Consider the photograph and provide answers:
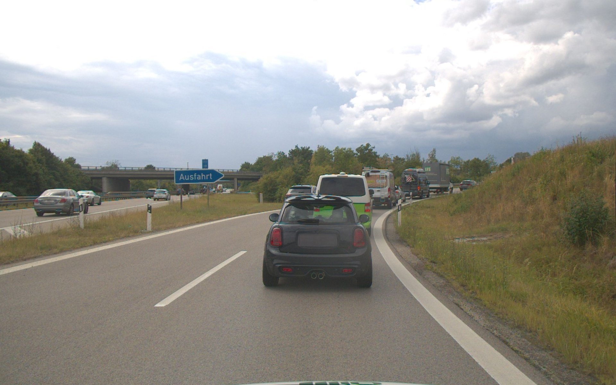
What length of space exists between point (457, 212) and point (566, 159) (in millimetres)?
8573

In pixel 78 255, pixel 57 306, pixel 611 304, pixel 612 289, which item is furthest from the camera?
pixel 78 255

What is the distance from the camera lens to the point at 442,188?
61773mm

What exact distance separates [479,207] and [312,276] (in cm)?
1795

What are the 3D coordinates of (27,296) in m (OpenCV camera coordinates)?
(-4.04, 1.44, 7.32)

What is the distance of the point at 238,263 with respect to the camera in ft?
35.0

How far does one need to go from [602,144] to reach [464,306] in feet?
43.0

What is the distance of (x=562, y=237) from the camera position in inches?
489

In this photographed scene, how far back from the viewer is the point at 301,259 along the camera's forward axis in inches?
305

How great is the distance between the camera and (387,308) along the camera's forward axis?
266 inches

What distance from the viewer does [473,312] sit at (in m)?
6.83

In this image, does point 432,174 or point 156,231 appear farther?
point 432,174

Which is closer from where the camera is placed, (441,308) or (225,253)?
(441,308)

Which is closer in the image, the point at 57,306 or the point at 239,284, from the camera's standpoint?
the point at 57,306

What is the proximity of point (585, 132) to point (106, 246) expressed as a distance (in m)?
17.8

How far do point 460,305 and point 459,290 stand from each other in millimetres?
1500

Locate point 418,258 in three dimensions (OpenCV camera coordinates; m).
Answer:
(2.45, 1.53, 12.05)

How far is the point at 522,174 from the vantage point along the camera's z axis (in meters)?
24.2

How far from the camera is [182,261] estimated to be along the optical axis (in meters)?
10.9

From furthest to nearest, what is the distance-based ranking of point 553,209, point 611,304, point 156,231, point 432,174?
point 432,174, point 156,231, point 553,209, point 611,304

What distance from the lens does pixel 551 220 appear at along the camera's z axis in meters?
15.0

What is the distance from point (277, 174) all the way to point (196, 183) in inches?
1329

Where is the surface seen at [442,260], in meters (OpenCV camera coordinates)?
(2.82, 1.48, 11.27)
